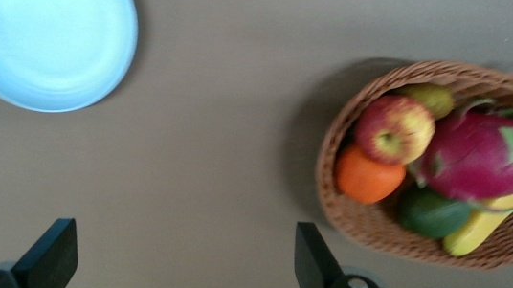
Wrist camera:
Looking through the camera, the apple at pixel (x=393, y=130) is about 36 centimeters away.
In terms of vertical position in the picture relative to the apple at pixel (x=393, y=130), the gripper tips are further down.
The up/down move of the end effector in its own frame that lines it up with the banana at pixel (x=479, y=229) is 11 centimeters down.
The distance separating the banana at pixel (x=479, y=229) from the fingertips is 45 centimeters.
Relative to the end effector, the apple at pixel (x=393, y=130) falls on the right.
